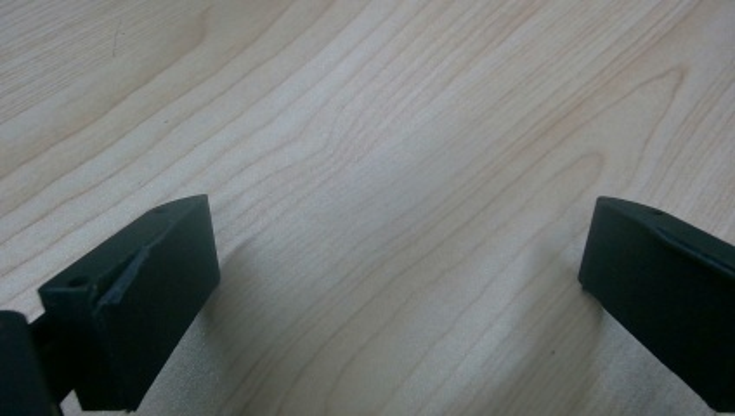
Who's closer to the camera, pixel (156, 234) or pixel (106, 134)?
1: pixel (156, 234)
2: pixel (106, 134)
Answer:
1
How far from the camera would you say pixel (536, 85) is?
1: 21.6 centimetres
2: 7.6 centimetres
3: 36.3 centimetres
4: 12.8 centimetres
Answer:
4
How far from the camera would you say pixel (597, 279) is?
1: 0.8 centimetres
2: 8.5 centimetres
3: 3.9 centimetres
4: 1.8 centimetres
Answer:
2
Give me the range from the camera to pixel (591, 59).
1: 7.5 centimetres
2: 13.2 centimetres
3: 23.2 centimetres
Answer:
2
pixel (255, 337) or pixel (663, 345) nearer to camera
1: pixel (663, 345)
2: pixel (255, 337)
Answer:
1
